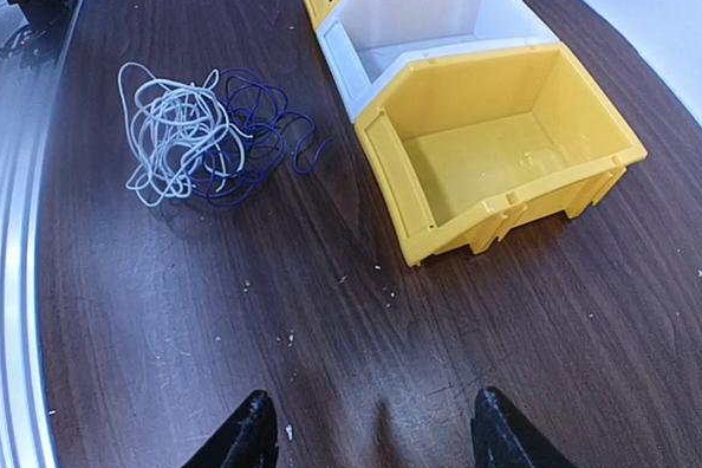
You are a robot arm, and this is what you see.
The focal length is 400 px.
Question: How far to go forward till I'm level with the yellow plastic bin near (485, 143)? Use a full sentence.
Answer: In the pointing direction, the distance still to close between the jaws and the yellow plastic bin near (485, 143) is 25.5 centimetres.

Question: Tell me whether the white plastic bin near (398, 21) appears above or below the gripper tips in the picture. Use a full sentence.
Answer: In the picture, the white plastic bin near (398, 21) is above the gripper tips.

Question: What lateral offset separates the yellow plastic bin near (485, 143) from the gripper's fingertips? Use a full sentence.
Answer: The sideways correction needed to align the end effector with the yellow plastic bin near (485, 143) is 9.5 centimetres to the right.

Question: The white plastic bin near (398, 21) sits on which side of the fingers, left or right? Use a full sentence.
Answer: In this image, the white plastic bin near (398, 21) sits on the gripper's right.

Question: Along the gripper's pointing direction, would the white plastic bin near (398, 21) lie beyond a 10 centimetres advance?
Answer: Yep

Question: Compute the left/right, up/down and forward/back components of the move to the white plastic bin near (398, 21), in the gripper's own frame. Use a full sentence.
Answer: You'd move 2.6 centimetres to the right, 9.7 centimetres up and 34.0 centimetres forward.

